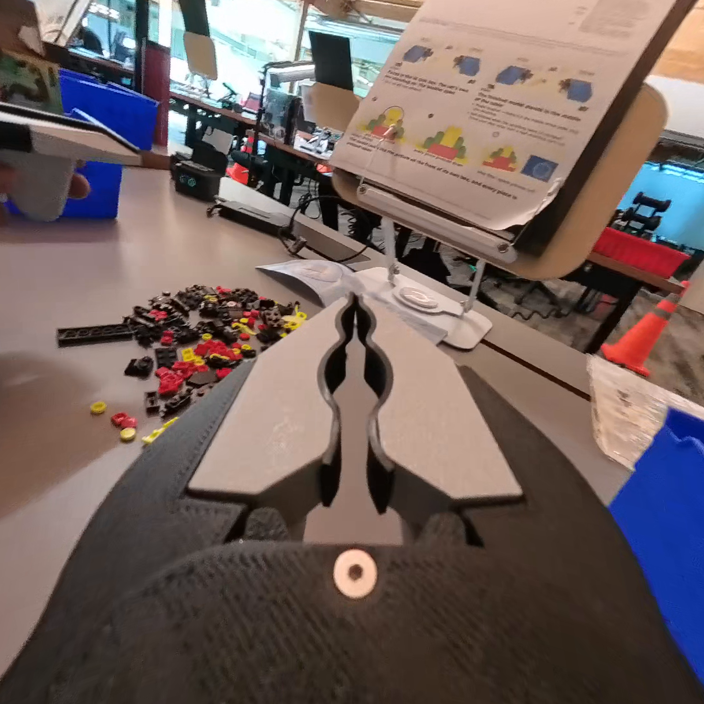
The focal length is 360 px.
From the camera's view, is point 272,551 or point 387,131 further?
point 387,131

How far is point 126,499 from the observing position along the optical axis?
2.57 inches

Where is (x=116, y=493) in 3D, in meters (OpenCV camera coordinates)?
(-0.043, 0.025, 0.067)

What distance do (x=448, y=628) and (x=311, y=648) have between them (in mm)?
17

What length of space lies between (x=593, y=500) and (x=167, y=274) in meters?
0.442

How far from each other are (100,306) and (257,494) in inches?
13.36

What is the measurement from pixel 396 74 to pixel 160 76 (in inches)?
27.22

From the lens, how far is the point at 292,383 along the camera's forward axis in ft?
0.293

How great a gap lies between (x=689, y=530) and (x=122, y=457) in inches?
12.70

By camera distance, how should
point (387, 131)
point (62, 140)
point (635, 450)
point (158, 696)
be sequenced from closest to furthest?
point (158, 696) → point (62, 140) → point (635, 450) → point (387, 131)

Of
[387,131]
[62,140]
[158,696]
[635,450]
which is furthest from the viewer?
[387,131]

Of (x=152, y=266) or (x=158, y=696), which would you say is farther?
(x=152, y=266)

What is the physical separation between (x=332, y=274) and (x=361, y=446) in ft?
0.947

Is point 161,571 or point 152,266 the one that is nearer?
point 161,571

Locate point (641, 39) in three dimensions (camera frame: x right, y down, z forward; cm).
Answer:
(31.5, -34.4, 36.0)

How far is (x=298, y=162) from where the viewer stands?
219.3 cm

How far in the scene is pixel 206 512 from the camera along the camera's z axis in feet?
0.209

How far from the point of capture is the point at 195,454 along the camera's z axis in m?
0.073

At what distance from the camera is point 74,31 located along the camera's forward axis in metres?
0.843

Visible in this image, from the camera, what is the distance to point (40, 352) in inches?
10.23

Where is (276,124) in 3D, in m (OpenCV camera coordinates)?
(-0.472, -1.418, 2.101)

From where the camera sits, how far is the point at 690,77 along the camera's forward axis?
4.554m

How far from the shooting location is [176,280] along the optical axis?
400 mm
